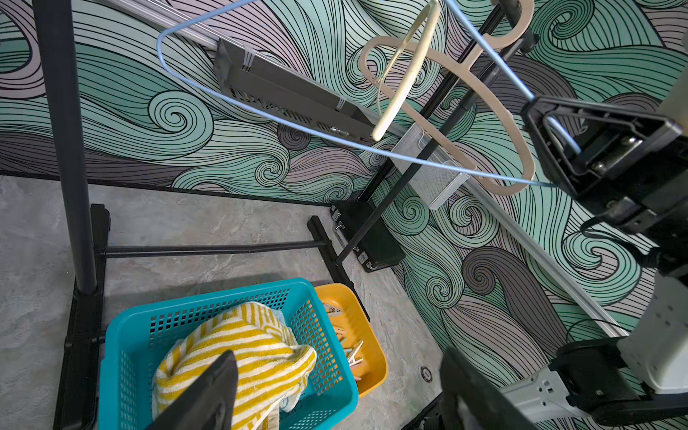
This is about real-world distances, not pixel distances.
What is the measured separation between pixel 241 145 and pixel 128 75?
27.2 cm

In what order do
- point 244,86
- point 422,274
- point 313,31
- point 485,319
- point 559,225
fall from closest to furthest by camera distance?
point 244,86 → point 313,31 → point 559,225 → point 485,319 → point 422,274

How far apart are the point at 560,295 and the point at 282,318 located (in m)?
0.73

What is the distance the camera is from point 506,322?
2.420 ft

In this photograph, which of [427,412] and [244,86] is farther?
[427,412]

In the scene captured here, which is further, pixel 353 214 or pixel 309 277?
pixel 353 214

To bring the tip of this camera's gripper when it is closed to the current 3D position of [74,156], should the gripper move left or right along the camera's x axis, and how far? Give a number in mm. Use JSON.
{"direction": "left", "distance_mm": 285}

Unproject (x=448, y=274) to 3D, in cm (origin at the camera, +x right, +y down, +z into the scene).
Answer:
(39.2, 18.5, 86.8)

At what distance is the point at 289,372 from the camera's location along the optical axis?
1.215ft

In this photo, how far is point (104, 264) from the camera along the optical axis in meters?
0.45

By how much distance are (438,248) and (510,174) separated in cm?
31.9

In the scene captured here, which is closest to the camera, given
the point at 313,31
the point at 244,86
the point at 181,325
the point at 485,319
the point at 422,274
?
the point at 181,325

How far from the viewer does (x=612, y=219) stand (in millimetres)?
174

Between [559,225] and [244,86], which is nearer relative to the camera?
[244,86]

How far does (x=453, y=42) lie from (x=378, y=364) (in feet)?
3.04

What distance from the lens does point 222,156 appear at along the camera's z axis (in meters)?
0.71

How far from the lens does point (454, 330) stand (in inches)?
33.41

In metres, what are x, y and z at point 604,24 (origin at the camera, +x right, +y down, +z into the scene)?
(0.644, -0.445, 0.587)

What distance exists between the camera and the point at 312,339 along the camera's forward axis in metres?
0.53

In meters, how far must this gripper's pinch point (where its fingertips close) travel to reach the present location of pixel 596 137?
0.24

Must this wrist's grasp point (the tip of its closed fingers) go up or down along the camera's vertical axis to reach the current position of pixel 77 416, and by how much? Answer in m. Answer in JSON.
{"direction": "down", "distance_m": 0.188}

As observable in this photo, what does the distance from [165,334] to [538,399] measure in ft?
2.07

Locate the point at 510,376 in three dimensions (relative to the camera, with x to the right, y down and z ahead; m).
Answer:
(0.518, 0.442, 0.727)

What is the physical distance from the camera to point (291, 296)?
56.2 cm

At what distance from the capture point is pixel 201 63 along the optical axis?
1.771 feet

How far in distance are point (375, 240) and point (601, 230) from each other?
61.0cm

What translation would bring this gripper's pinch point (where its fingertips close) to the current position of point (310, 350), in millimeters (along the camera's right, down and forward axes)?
(-51, 162, 322)
